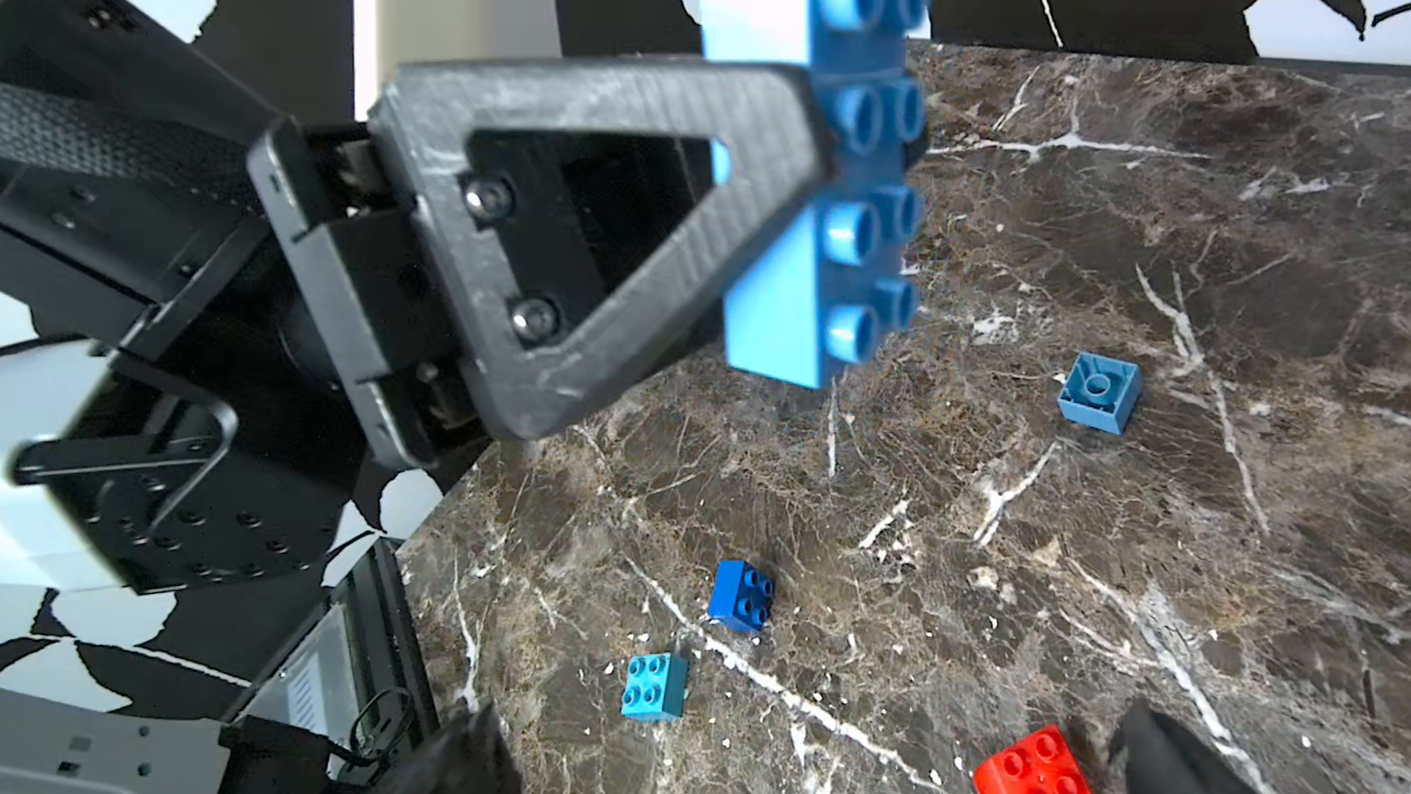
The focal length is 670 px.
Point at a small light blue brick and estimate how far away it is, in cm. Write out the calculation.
Position in the image: (1099, 390)
Endpoints: (1091, 428), (1109, 357)
Size in the image = √((1109 − 1091)² + (428 − 357)²) = 73 px
Real size ≈ 4.0 cm
Depth = focal length × real size ÷ size in the image = 670 × 4.0 ÷ 73 = 36.7 cm
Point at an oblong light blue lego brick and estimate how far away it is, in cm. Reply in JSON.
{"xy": [780, 301], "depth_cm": 11.0}
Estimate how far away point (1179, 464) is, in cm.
34.7
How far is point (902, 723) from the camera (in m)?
0.35
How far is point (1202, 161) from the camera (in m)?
0.44
